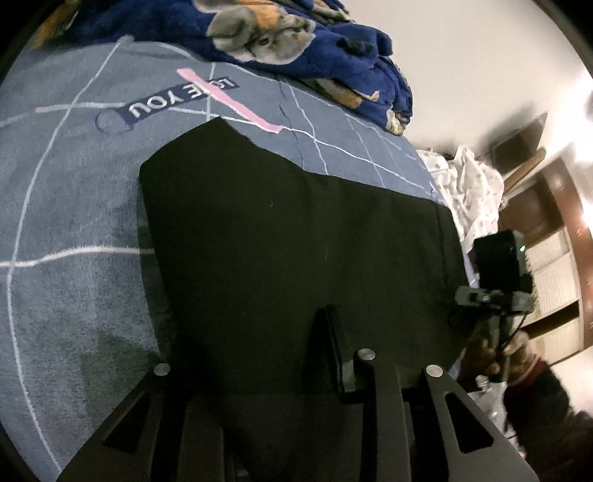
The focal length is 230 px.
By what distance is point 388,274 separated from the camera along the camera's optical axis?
16.5cm

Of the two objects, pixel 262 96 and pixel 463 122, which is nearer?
pixel 262 96

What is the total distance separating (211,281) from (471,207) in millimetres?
1191

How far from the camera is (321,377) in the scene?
101 millimetres

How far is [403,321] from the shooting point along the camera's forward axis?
155mm

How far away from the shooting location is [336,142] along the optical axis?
0.267m

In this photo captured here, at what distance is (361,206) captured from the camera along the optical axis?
0.572 ft

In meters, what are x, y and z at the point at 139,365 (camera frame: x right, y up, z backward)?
(-0.070, -0.051, -0.075)

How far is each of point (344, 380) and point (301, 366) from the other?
36 mm

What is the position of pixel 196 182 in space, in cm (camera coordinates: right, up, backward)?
(-5.2, 3.5, -10.6)

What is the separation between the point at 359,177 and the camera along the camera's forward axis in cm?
26.2

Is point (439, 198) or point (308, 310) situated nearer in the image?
point (308, 310)

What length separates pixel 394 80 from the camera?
37.4 cm

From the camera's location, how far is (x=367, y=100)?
1.132ft

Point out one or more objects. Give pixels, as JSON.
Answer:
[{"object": "dark blue animal-print blanket", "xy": [304, 41]}, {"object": "blue-grey bedspread", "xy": [74, 208]}]

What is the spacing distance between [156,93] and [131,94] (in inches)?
0.91

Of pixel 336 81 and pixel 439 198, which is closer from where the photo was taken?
pixel 336 81

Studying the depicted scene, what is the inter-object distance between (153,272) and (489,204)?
52.28 inches
